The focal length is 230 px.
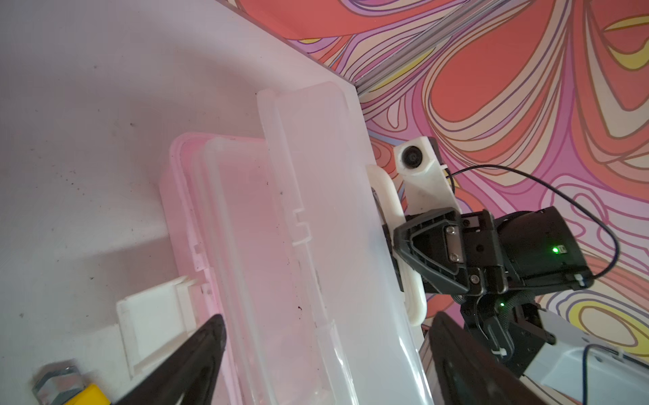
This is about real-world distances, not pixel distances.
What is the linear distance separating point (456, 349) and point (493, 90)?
65.5cm

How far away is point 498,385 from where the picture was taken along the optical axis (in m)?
0.060

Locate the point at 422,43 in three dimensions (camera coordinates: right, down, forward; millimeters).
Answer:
(263, -402, 623)

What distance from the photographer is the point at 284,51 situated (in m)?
0.458

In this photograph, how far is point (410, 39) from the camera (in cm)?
62.5

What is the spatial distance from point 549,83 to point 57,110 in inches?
30.68

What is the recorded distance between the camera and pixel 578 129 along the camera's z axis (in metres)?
0.461

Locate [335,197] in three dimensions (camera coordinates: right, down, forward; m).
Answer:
(0.006, -0.001, 0.148)

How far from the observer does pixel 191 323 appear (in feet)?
0.398

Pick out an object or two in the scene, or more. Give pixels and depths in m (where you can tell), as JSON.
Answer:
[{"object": "side wall", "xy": [492, 105], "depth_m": 0.546}, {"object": "case", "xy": [225, 228]}]

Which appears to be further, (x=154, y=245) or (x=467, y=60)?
(x=467, y=60)

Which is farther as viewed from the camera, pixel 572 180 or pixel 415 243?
pixel 572 180

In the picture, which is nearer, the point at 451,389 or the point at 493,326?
the point at 451,389

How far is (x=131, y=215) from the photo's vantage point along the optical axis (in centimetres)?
20.9

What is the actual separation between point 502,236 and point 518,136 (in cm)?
44.5

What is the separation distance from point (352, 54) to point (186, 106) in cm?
49.5

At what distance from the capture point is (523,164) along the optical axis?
1.691ft

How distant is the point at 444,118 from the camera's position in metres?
0.611
